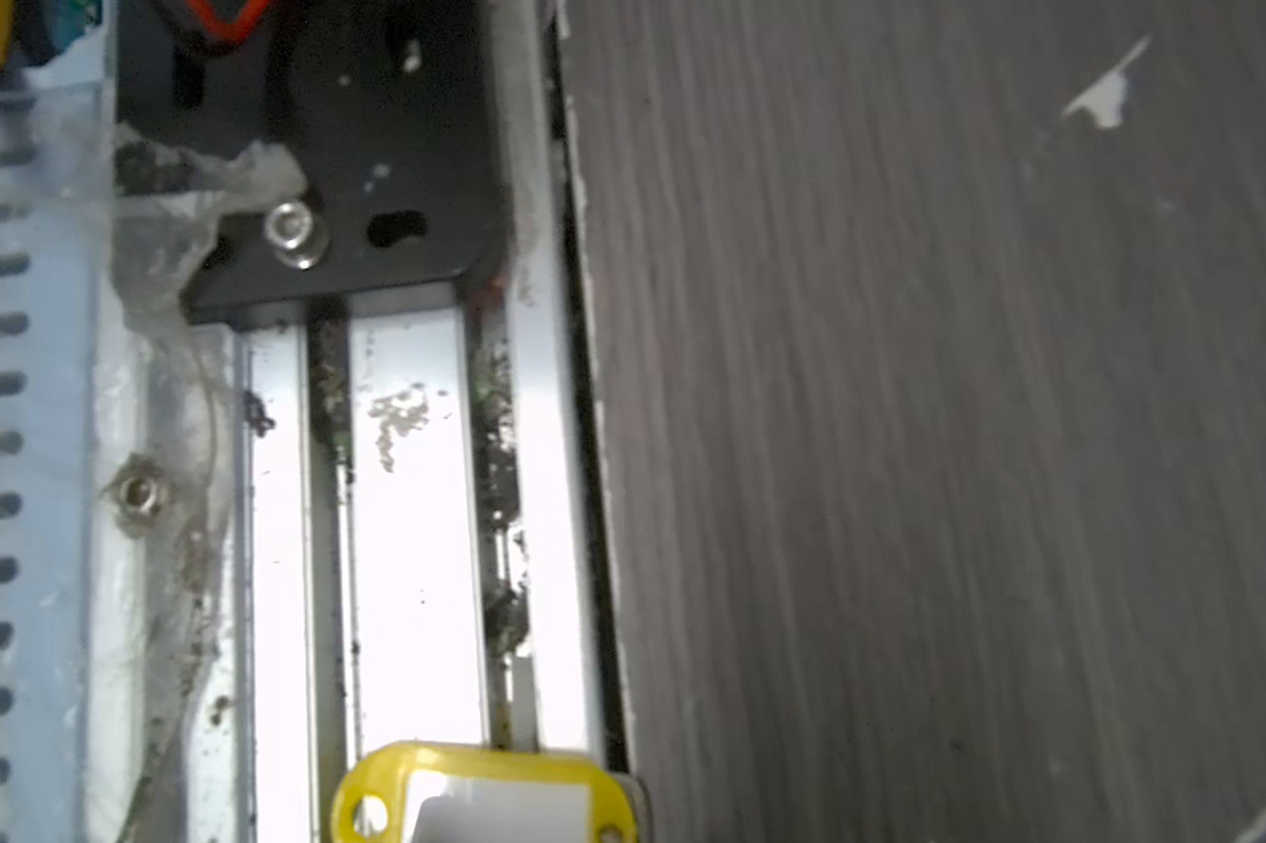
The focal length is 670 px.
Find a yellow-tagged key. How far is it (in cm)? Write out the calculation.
Location: (507, 833)
Edge pixels: (331, 818), (636, 841)
Span in pixels = sqrt((636 - 331)^2 + (841 - 818)^2) = 306 px
Physical span: about 5.0 cm
Distance = focal length * physical span / span in pixels = 670 * 5.0 / 306 = 10.9 cm
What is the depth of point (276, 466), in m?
0.12
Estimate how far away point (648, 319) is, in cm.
12.3
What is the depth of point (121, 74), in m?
0.12
